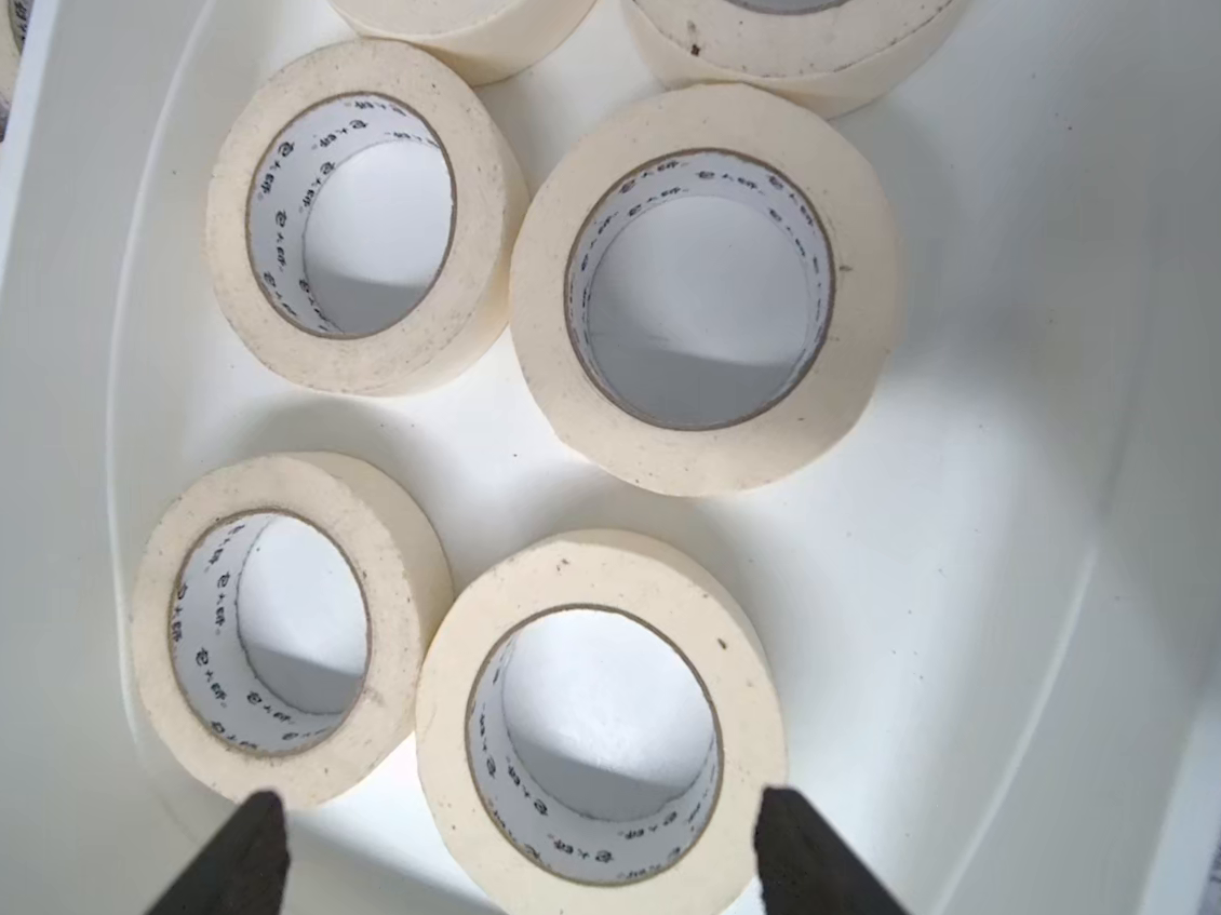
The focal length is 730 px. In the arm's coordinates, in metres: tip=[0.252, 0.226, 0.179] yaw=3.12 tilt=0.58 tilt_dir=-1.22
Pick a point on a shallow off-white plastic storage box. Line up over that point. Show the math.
Shallow off-white plastic storage box: at (1011, 582)
Where the gripper would land: (633, 634)
Offset right in the image ≈ 0.113 m
Offset up in the image ≈ 0.015 m
Image right, in the arm's axes = (cos(yaw), sin(yaw)) = (cos(3.12), sin(3.12)) = (-1.000, 0.022)
Image up, in the arm's axes = (-sin(yaw), cos(yaw)) = (-0.022, -1.000)
Move = offset right × image right + offset up × image up = 0.113 × (-1.000, 0.022) + 0.015 × (-0.022, -1.000) = (-0.113, -0.013) m
Target = tip + move = (0.252, 0.226) + (-0.113, -0.013) = (0.139, 0.213) m
Length of the move = √((-0.113)² + (-0.013)²) = 0.114 m
Lined up before the move (within 0.02 m)? 0.114 ≥ 0.02, so no
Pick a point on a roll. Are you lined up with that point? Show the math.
Roll: at (493, 15)
Where the gripper would land: (633, 634)
Offset right in the image ≈ -0.045 m
Offset up in the image ≈ 0.189 m
Image right, in the arm's axes = (cos(yaw), sin(yaw)) = (cos(3.12), sin(3.12)) = (-1.000, 0.022)
Image up, in the arm's axes = (-sin(yaw), cos(yaw)) = (-0.022, -1.000)
Move = offset right × image right + offset up × image up = -0.045 × (-1.000, 0.022) + 0.189 × (-0.022, -1.000) = (0.041, -0.190) m
Target = tip + move = (0.252, 0.226) + (0.041, -0.190) = (0.293, 0.036) m
Length of the move = √(0.041² + (-0.190)²) = 0.194 m
Lined up (within 0.02 m)? 0.194 ≥ 0.02, so no
